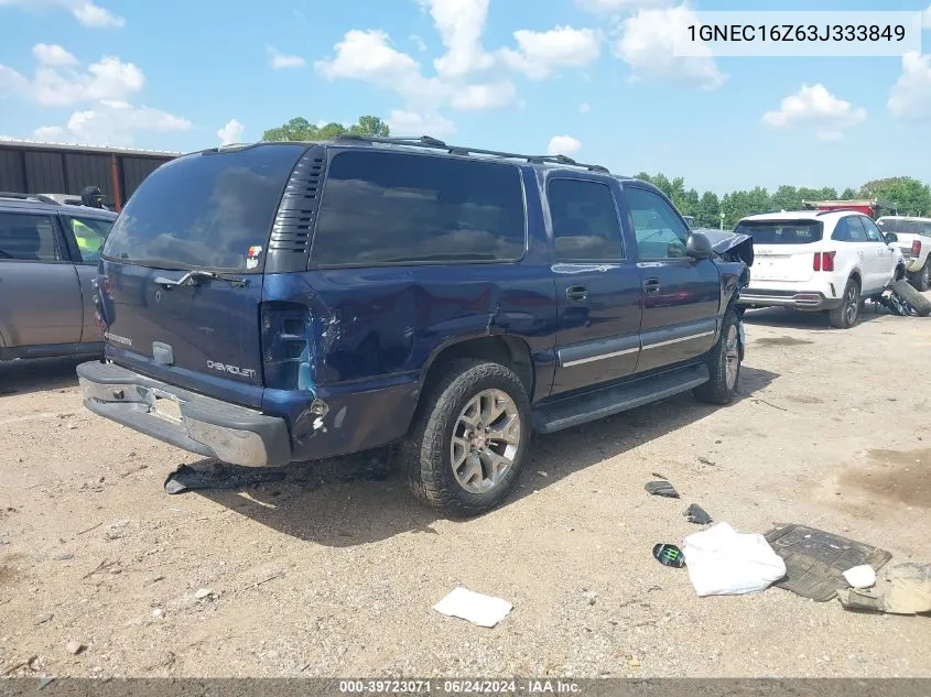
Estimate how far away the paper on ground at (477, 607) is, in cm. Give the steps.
Opposite edges: (441, 598), (506, 616)
Actual span: about 28.7 cm
Apparent span = sqrt((506 - 441)^2 + (616 - 598)^2) = 67 px
Focal length: about 710 px
Distance from the camera = focal length * actual span / apparent span = 710 * 28.7 / 67 = 304.1 cm
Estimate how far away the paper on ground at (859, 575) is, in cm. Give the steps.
Opposite edges: (842, 575), (876, 575)
Actual span: about 15.6 cm
Apparent span = 876 - 842 = 34 px
Distance from the camera = focal length * actual span / apparent span = 710 * 15.6 / 34 = 325.8 cm
